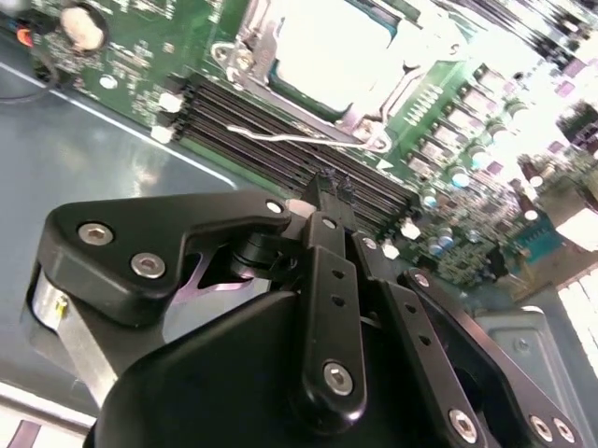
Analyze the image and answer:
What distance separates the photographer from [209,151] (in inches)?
8.61

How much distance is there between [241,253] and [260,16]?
0.378 ft

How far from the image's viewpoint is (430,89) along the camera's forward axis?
0.176 meters

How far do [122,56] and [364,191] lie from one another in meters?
0.150

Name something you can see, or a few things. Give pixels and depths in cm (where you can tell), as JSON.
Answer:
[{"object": "cpu cover", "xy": [360, 116], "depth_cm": 18.4}, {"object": "thin wire locking lever", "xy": [308, 139]}]

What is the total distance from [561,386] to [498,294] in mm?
70

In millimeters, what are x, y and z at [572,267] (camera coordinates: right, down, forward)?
(144, 24, 192)

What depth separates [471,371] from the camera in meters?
0.094

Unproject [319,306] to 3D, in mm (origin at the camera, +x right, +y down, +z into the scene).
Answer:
(4, 17, 77)

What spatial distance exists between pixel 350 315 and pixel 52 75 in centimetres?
20.4

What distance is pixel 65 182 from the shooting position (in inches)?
6.75

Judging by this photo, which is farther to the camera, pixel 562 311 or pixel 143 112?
pixel 143 112

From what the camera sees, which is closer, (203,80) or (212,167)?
(203,80)

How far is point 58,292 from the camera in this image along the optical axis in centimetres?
6.9

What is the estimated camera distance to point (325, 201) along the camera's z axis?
0.458ft

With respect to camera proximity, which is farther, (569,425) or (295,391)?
(569,425)

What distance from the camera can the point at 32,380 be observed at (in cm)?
11.1

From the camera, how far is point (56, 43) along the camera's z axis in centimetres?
19.5
